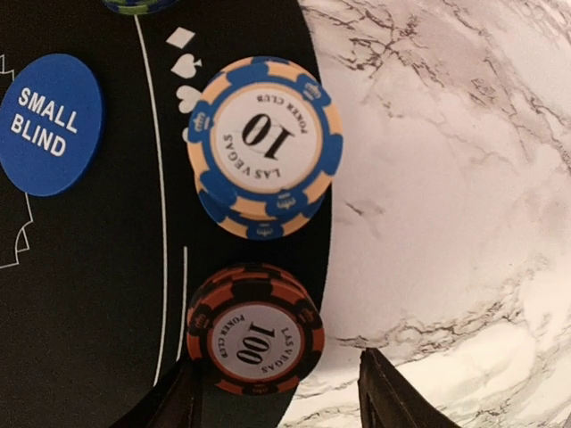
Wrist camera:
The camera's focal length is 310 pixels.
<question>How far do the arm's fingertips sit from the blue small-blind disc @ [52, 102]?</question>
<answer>I estimate 4.6 inches.</answer>
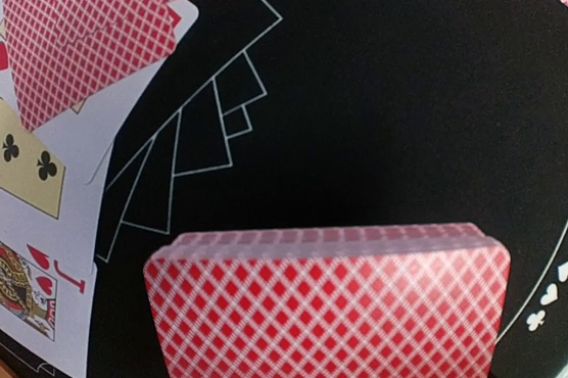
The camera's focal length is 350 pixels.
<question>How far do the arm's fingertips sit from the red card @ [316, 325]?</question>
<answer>I estimate 1.8 inches.</answer>
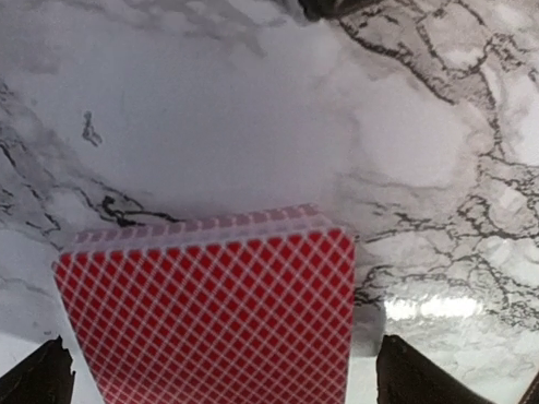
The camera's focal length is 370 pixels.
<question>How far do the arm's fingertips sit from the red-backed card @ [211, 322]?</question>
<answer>I estimate 1.1 inches.</answer>
